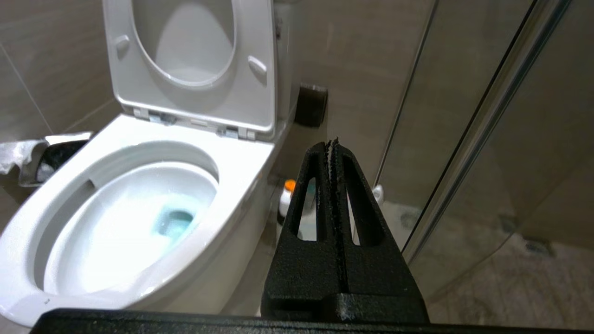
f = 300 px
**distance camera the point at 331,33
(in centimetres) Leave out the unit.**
82.4

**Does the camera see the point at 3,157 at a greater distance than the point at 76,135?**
No.

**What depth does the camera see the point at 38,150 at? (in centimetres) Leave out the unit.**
77.6

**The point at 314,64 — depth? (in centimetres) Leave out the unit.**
88.7

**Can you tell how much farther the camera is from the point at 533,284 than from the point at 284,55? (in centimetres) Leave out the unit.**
32.3

